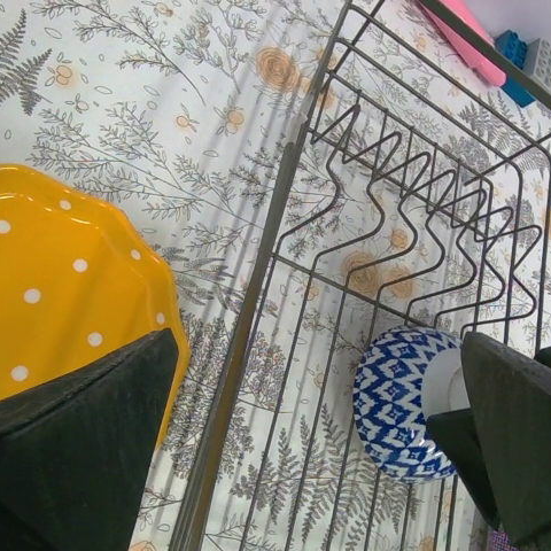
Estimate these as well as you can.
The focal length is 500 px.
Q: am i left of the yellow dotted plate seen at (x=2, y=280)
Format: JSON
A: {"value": false}
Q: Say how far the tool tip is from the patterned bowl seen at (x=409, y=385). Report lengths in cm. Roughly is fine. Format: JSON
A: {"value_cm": 19}
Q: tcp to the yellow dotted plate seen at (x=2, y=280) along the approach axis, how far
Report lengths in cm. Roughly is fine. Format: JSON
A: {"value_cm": 9}
